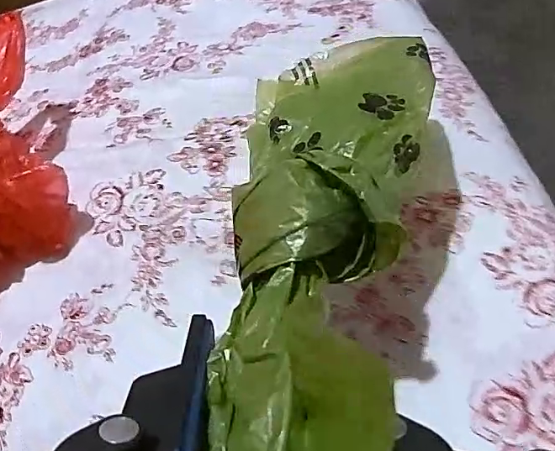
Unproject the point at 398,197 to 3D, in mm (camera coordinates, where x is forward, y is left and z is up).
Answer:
(128, -30, 7)

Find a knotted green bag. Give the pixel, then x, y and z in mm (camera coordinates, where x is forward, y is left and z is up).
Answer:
(322,209), at (113, -10, 3)

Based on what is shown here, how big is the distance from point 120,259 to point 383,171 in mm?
104

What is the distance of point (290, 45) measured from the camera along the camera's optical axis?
268mm

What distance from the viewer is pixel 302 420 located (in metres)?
0.079

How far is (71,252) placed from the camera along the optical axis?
0.190 metres

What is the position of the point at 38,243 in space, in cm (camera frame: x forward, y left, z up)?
(18.8, 9.4, -0.8)

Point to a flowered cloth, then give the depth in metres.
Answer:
(171,49), 0.285 metres

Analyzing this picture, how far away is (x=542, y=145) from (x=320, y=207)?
3.125 feet

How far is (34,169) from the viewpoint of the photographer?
7.10 inches

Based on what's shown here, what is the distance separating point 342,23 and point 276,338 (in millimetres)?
233

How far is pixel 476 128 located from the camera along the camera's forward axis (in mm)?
207

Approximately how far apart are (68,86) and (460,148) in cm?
21.6

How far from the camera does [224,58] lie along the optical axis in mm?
269

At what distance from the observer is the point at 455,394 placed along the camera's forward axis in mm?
135

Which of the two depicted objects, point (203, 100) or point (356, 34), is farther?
point (356, 34)

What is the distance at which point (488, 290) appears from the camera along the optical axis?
0.512 ft

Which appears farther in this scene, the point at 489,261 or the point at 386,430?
the point at 489,261

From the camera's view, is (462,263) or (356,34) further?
(356,34)
